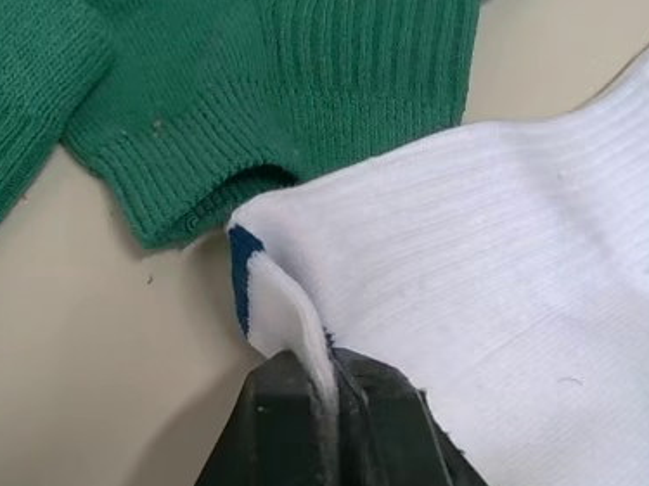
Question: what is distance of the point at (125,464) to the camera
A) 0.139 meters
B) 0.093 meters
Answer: B

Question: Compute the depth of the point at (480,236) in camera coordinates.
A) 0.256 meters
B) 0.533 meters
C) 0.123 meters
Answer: C

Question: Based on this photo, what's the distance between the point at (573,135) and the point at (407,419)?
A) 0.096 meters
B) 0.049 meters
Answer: A

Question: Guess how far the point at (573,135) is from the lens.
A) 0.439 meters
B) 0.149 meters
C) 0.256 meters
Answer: B

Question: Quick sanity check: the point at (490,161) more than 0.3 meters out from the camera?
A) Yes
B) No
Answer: B

